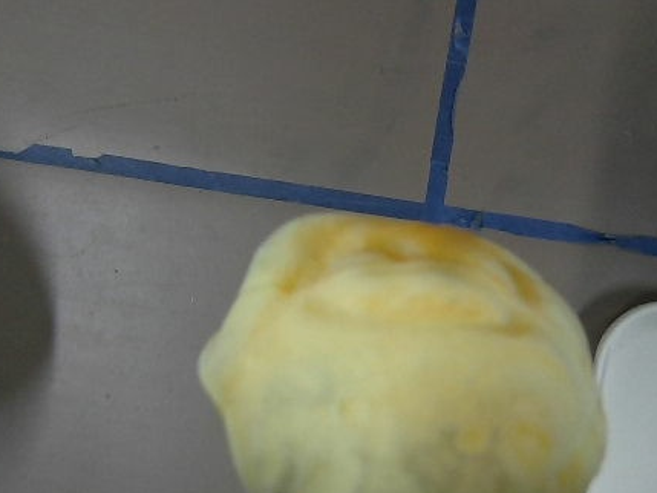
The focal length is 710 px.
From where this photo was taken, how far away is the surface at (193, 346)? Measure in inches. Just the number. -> 15.3
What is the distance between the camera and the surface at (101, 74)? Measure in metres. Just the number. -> 0.363
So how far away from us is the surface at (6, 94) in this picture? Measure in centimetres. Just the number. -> 36.6
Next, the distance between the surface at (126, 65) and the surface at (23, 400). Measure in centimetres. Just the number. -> 19.3
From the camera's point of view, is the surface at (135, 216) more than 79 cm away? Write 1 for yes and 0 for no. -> 0
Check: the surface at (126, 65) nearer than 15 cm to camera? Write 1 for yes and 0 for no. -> 0
